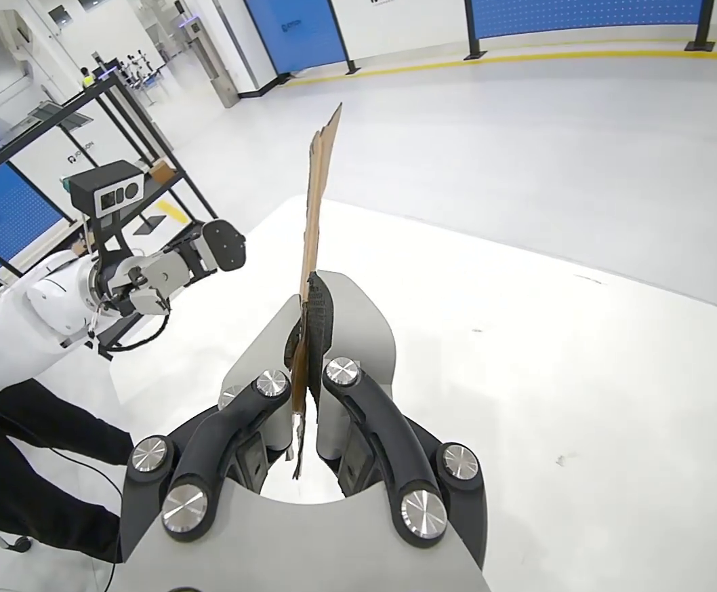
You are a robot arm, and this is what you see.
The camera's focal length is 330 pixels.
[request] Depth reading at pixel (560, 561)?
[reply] Pixel (560, 561) sits about 27.8 cm away.
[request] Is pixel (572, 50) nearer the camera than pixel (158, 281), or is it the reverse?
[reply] The nearer one is pixel (158, 281).
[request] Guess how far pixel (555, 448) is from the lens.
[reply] It's 33.1 cm away.
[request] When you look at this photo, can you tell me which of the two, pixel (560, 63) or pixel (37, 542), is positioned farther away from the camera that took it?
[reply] That would be pixel (560, 63).
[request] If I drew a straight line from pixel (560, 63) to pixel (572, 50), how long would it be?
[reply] Estimated: 19.0 cm.
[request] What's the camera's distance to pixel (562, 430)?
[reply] Estimated at 33.9 cm.
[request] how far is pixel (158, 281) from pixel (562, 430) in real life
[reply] Looks like 42.8 cm.
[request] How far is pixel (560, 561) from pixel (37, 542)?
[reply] I get 184.2 cm.
